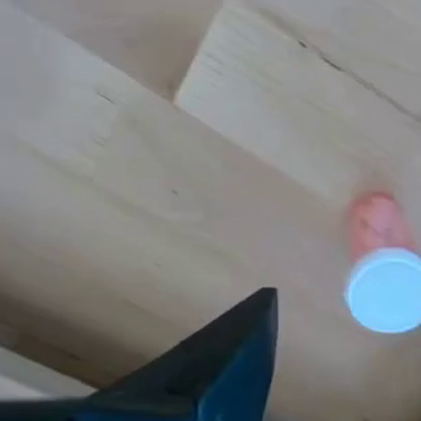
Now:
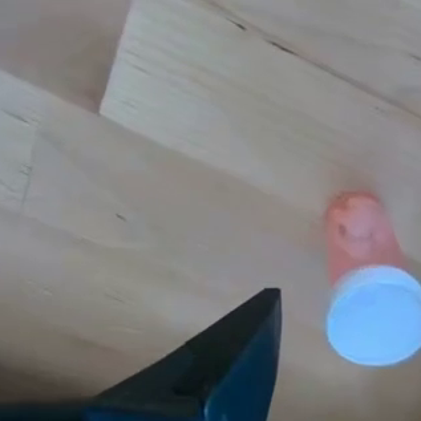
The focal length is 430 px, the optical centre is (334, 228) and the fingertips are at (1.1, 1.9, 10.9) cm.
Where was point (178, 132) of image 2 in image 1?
[237, 126]
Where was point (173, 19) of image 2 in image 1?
[249, 32]
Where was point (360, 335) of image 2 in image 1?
[375, 304]
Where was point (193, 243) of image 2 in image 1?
[233, 224]
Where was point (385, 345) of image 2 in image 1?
[396, 311]
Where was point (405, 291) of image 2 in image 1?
[415, 271]
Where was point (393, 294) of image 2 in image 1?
[405, 272]
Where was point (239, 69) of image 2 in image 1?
[296, 79]
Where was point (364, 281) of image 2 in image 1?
[381, 259]
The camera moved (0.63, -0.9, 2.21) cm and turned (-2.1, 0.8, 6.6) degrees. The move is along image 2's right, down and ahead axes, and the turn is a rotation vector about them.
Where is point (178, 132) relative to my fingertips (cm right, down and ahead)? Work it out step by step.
Match in image 1: (237, 126)
Lens distortion: small
With the camera's turn undone = (237, 126) rotated by (2.1, -0.8, -6.6) degrees = (218, 121)
Parallax in x = 218 - 178 = 40 px
Pixels from centre = 218 - 334 = -116 px
Depth = (focal length * move right - pixels from centre * move ahead) / parallax = (430 * 0.63 - (-116) * 2.21) / 40 = (270.9 - (-256.36)) / 40 = 527.26 / 40 = 13.2 cm
Right of the camera = (x - centre x) * depth / focal length = (178 - 334) * 13.2 / 430 = -4.8 cm
Down from the camera = (y - centre y) * depth / focal length = (132 - 228) * 13.2 / 430 = -2.9 cm
Offset = (right, down, depth) - fingertips = (-4.8, -2.9, 13.2) - (1.1, 1.9, 10.9) = (-5.9, -4.8, 2.3) cm
Would closing now pinch that exact spot? no
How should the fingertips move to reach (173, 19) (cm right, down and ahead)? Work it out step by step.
Match in image 1: (249, 32)
Lens distortion: small
With the camera's turn undone = (249, 32) rotated by (2.1, -0.8, -6.6) degrees = (218, 24)
Parallax in x = 218 - 173 = 45 px
Pixels from centre = 218 - 334 = -116 px
Depth = (focal length * move right - pixels from centre * move ahead) / parallax = (430 * 0.63 - (-116) * 2.21) / 45 = (270.9 - (-256.36)) / 45 = 527.26 / 45 = 11.7 cm
Right of the camera = (x - centre x) * depth / focal length = (173 - 334) * 11.7 / 430 = -4.4 cm
Down from the camera = (y - centre y) * depth / focal length = (19 - 228) * 11.7 / 430 = -5.7 cm
Offset = (right, down, depth) - fingertips = (-4.4, -5.7, 11.7) - (1.1, 1.9, 10.9) = (-5.5, -7.6, 0.8) cm
Would closing now pinch that exact spot? no
